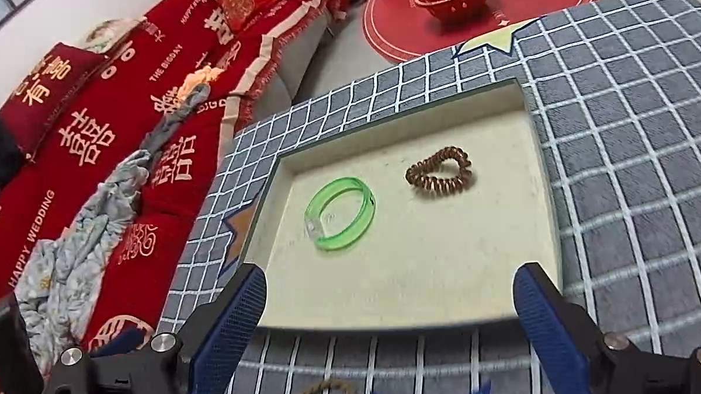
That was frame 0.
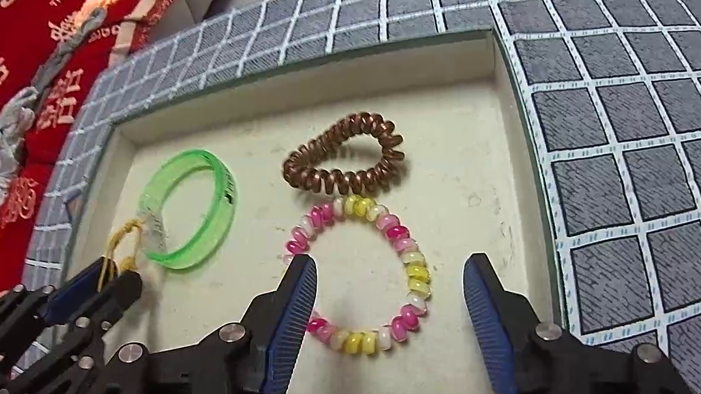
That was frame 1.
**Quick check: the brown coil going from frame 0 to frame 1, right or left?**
Left

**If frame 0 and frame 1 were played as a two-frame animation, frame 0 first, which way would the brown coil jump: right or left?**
Left

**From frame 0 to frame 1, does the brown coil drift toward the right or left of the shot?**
Left

